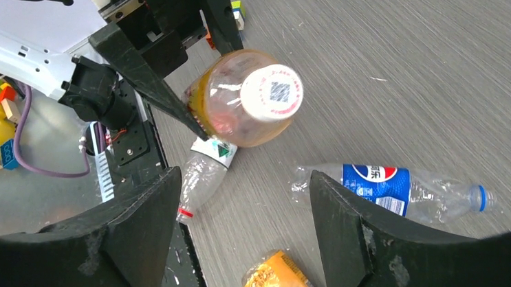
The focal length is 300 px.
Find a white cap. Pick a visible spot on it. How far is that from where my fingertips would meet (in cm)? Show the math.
Where the fingertips would meet: at (243, 175), depth: about 14.9 cm
White cap: at (270, 92), depth: about 15.4 cm
Ahead = object depth - fingertip depth = 15.4 - 14.9 = 0.5 cm
Right of the fingertips: about 1.4 cm
Down from the fingertips: about -4.2 cm
Distance = sqrt(ahead^2 + right^2 + down^2) = sqrt(0.5^2 + 1.4^2 + (-4.2)^2) = 4.5 cm
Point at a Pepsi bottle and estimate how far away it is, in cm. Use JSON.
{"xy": [424, 196], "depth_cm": 34.1}
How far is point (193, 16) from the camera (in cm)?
26.1
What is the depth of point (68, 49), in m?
0.756
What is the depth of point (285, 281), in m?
0.338
